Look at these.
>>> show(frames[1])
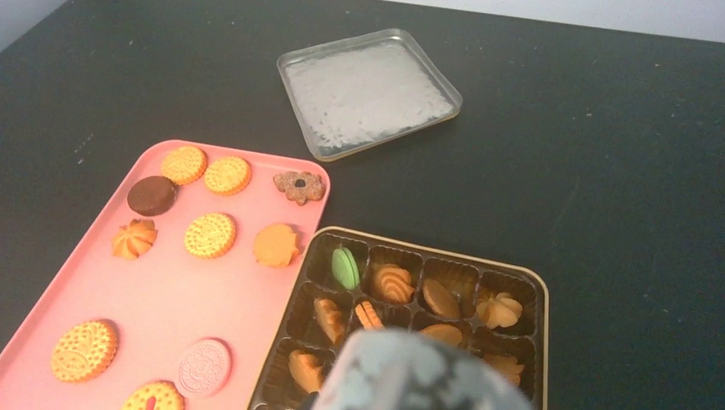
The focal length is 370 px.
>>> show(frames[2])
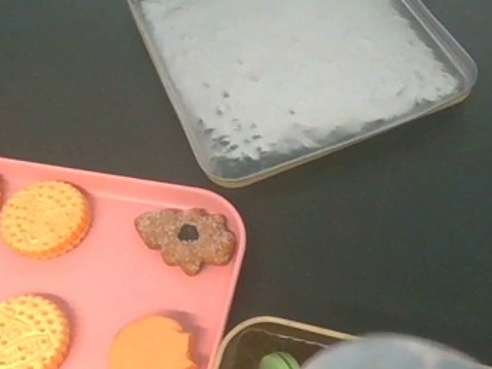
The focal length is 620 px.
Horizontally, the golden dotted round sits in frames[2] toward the left.
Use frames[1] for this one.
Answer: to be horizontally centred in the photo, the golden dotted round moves right.
